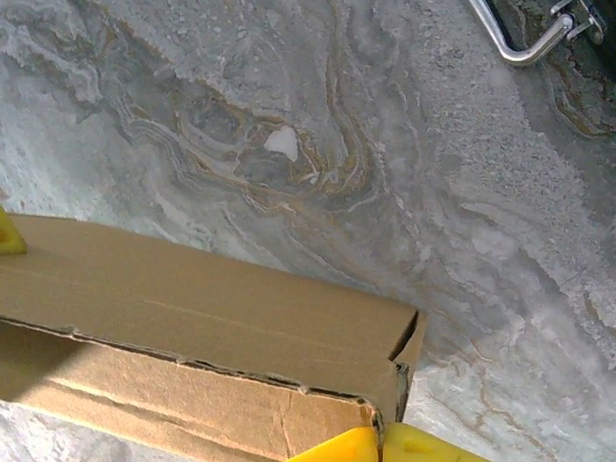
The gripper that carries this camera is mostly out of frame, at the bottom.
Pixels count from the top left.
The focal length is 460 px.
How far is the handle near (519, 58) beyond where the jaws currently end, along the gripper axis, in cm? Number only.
19.4
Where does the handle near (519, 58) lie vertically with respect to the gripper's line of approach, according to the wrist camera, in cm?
7.5 up
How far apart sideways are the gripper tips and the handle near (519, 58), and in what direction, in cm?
7.6 to the right
